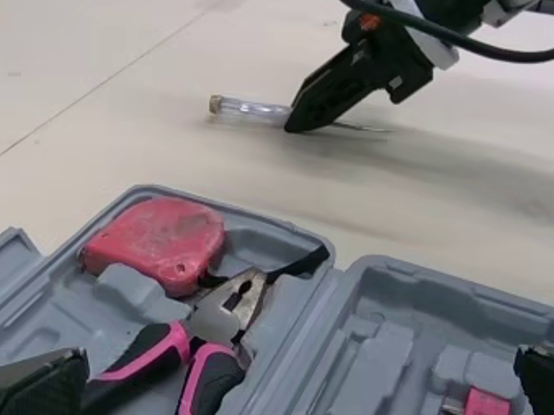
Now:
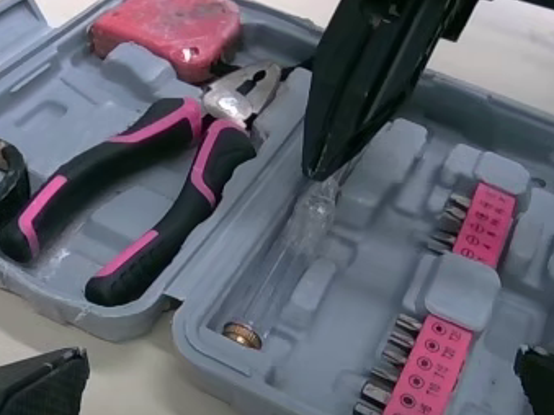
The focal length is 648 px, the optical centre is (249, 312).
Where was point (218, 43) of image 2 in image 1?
[203, 257]
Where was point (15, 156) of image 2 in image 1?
hidden
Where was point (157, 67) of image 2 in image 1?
[145, 288]
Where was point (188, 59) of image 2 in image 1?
[175, 276]
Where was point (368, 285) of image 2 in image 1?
out of view
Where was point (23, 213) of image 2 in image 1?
out of view
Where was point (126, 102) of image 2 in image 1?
[117, 323]
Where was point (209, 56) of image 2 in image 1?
[196, 271]
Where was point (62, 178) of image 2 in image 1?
out of view
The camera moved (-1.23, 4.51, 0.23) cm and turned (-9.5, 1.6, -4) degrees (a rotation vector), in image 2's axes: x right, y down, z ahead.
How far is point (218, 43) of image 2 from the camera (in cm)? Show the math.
Match in image 1: (203, 257)
Lens distortion: small
Corrected for the turn = (203, 257) rotated by (9.5, -1.6, 4) degrees = (191, 142)
Disparity in y = 142 − 43 = 99 px
Pixels from centre = 142 − 312 = -170 px
Depth = (focal length × move down − pixels from centre × move ahead) ÷ disparity = (648 × 4.51 − (-170) × 0.23) ÷ 99 = (2922.48 − (-39.1)) ÷ 99 = 2961.58 ÷ 99 = 29.9 cm
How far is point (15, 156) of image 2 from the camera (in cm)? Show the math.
Match in image 1: hidden, so can't triangulate
Depth ≈ 24.0 cm
